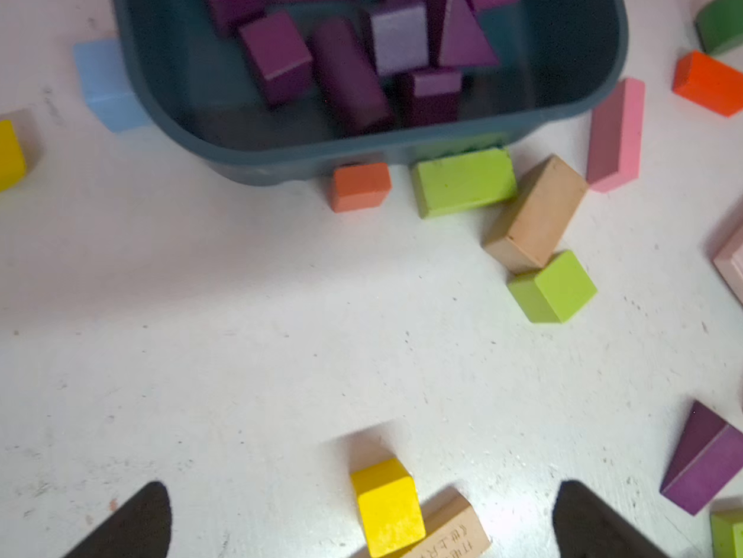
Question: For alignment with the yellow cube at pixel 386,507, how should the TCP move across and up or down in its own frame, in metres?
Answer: Right: 0.012 m, then down: 0.091 m.

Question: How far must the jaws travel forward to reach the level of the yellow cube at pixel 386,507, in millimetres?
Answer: 64 mm.

